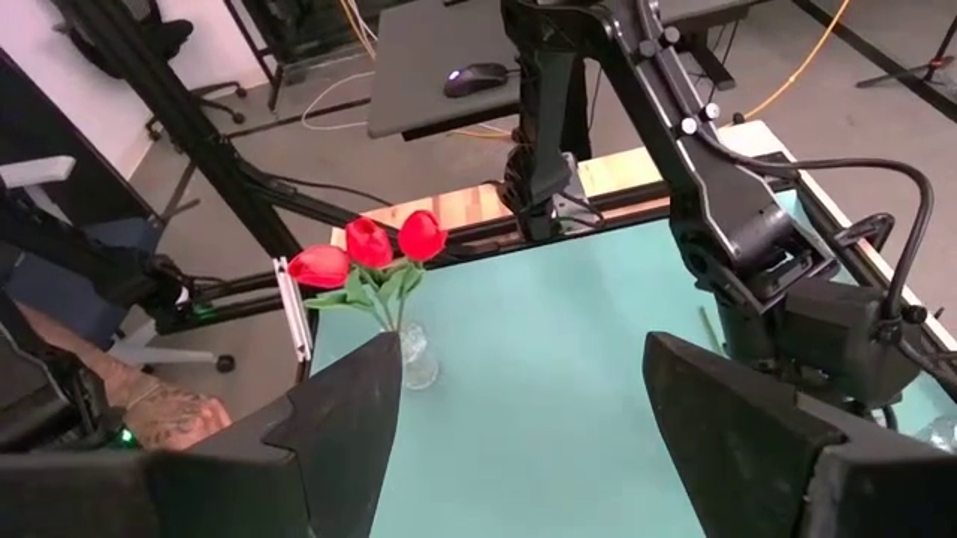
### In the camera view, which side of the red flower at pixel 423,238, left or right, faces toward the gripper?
right

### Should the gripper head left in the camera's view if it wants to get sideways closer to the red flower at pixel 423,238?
yes

